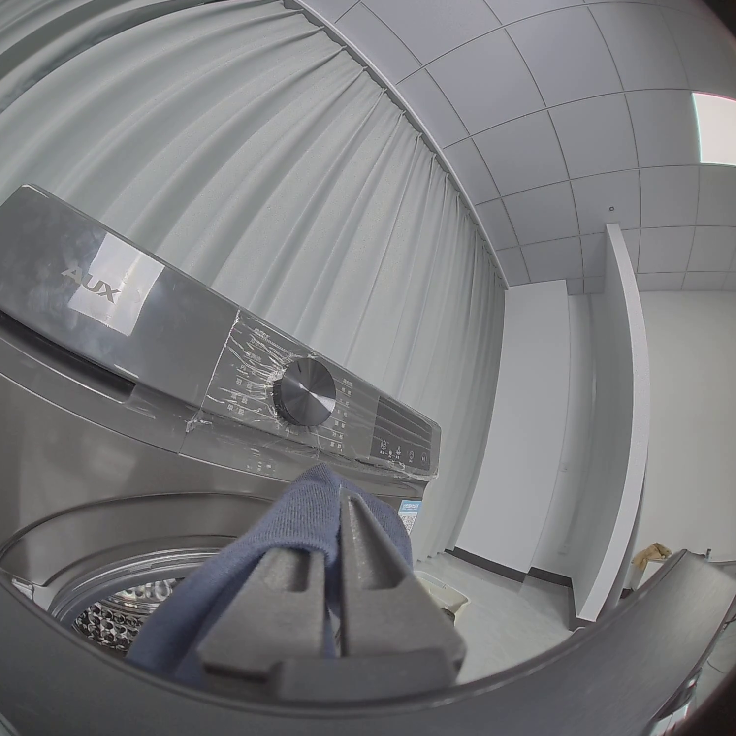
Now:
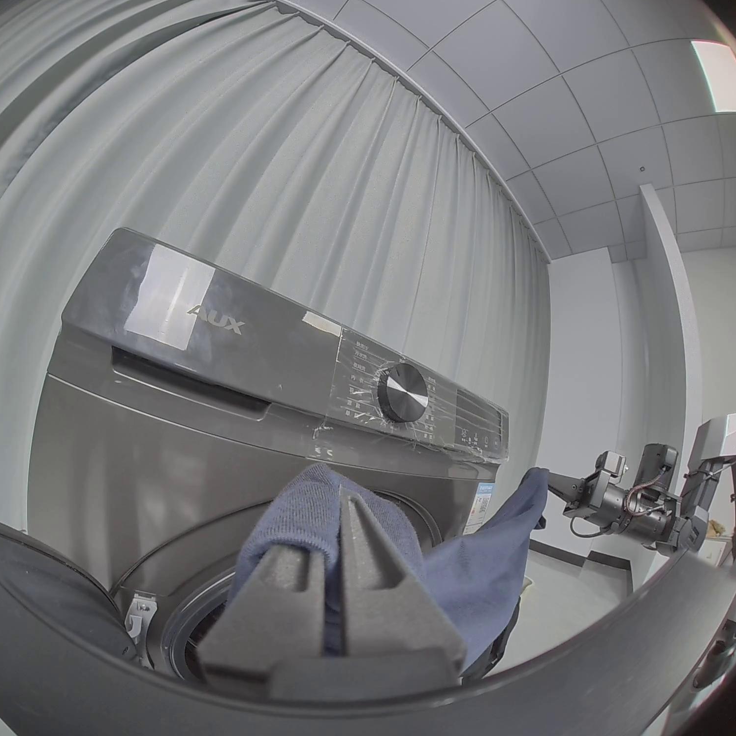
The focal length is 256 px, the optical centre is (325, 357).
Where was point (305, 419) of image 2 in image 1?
[176, 408]
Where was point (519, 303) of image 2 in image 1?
[471, 323]
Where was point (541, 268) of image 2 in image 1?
[498, 293]
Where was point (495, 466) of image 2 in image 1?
[422, 484]
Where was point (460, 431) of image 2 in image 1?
[379, 442]
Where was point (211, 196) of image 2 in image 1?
[168, 176]
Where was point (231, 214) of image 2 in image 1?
[185, 197]
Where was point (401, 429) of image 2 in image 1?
[300, 434]
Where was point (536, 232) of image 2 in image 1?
[497, 258]
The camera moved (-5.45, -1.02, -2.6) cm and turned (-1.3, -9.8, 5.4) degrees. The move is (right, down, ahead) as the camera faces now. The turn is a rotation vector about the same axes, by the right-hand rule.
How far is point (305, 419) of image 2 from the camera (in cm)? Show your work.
In image 1: (176, 408)
Lens distortion: too large to triangulate
Estimated depth ≈ 20.3 cm
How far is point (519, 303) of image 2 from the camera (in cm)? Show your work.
In image 1: (471, 323)
Lens distortion: too large to triangulate
Estimated depth ≈ 163.2 cm
